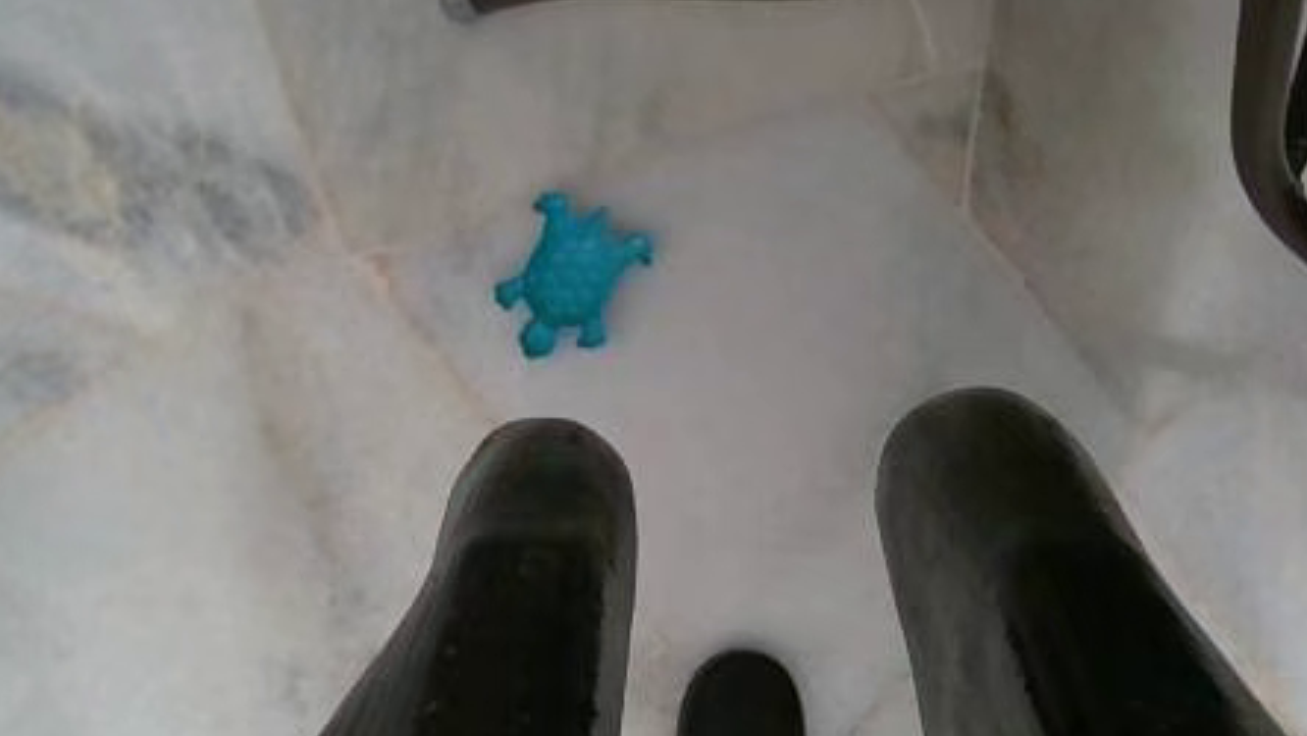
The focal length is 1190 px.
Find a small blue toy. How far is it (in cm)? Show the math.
Pixel: (572, 275)
Edges: (533, 356), (603, 210)
Apparent span = sqrt((603 - 533)^2 + (356 - 210)^2) = 162 px
Physical span: about 9.1 cm
Depth = focal length * physical span / apparent span = 1190 * 9.1 / 162 = 66.8 cm
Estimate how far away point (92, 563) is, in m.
0.64
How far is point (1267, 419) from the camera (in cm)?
70.1
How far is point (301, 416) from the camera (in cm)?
65.4
